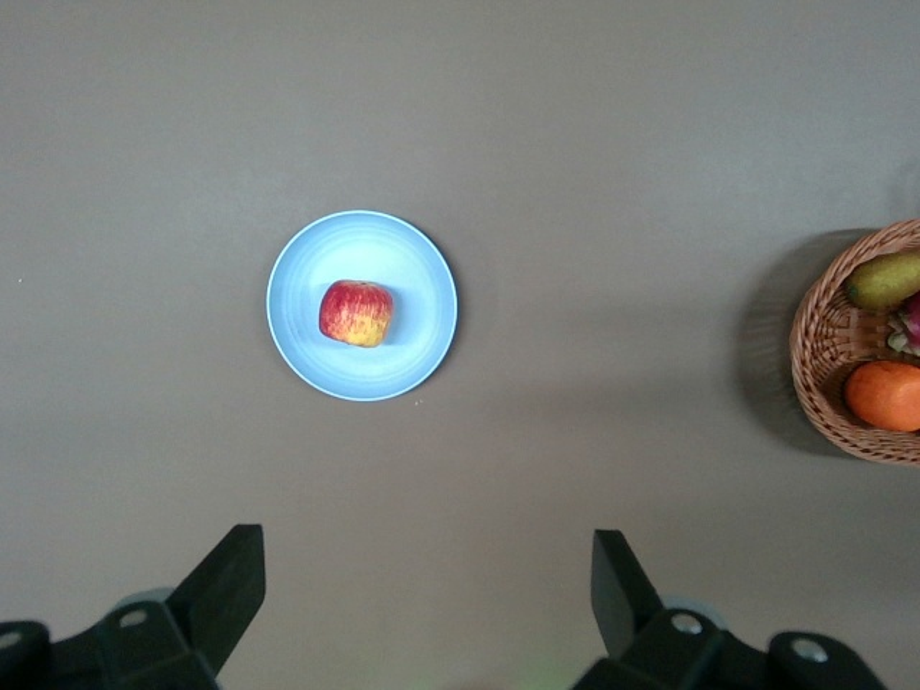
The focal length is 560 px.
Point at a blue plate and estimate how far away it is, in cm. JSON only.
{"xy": [417, 338], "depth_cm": 59.9}
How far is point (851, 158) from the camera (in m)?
0.569
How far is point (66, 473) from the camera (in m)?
0.641
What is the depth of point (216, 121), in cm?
57.2
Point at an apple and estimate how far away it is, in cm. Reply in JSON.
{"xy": [355, 312], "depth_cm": 52.9}
